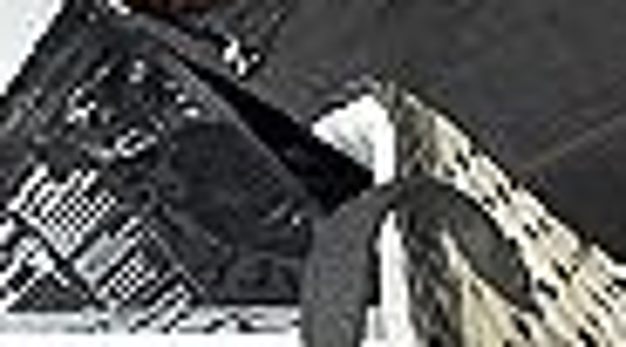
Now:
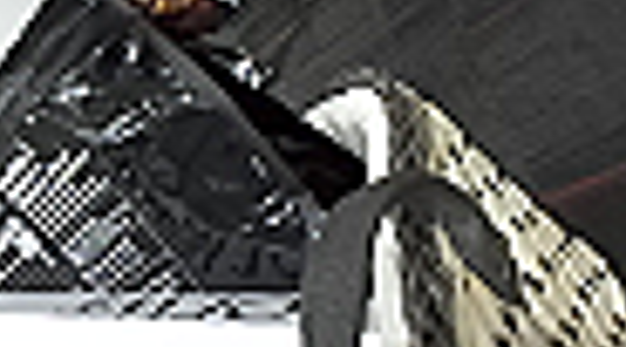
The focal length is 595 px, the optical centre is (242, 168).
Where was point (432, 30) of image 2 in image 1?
[414, 8]
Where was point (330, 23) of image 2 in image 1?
[315, 5]
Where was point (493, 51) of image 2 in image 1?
[473, 26]
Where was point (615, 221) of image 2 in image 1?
[591, 184]
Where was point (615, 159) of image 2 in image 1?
[590, 126]
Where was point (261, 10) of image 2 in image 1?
out of view
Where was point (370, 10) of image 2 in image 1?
out of view
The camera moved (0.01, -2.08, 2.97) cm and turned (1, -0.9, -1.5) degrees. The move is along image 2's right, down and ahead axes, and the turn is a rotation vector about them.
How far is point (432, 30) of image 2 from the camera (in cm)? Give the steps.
Match in image 1: (414, 8)
Lens distortion: small
Corrected for the turn = (414, 8) rotated by (-1, 0.9, 1.5) degrees = (427, 23)
Shift in y = 23 − 30 = -7 px, too small to triangulate
Depth ≈ 110.0 cm
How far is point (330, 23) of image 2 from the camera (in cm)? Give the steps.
Match in image 1: (315, 5)
Lens distortion: small
Corrected for the turn = (315, 5) rotated by (-1, 0.9, 1.5) degrees = (328, 18)
Shift in y = 18 − 23 = -5 px, too small to triangulate
Depth ≈ 132.7 cm
